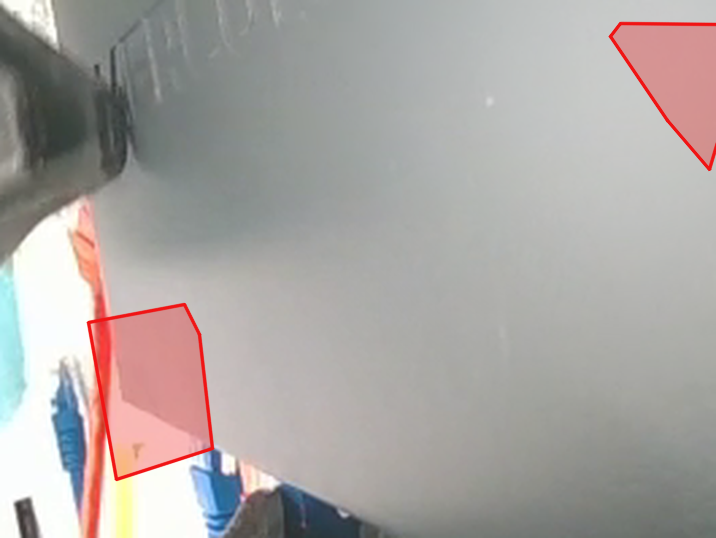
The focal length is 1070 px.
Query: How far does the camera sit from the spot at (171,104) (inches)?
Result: 5.2
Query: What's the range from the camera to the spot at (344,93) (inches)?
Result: 3.6
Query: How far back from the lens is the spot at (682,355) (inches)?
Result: 2.4
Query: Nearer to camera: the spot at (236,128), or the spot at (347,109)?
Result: spot at (347,109)
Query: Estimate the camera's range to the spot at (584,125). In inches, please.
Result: 2.6
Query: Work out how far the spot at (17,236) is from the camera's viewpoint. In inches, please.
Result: 6.8
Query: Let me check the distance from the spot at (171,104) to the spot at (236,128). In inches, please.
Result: 0.8
